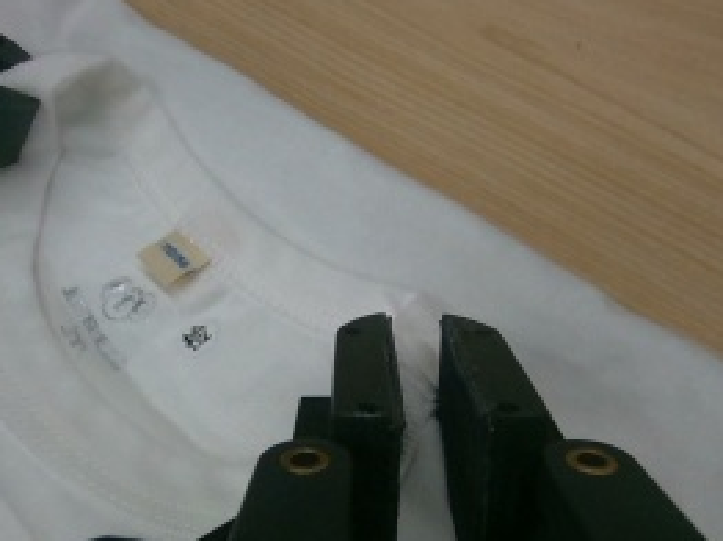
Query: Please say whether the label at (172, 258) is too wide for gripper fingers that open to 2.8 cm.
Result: Nope.
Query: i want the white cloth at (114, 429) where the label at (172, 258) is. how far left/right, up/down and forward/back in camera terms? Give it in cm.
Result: Right: 0.0 cm; up: 3.3 cm; forward: 3.2 cm.
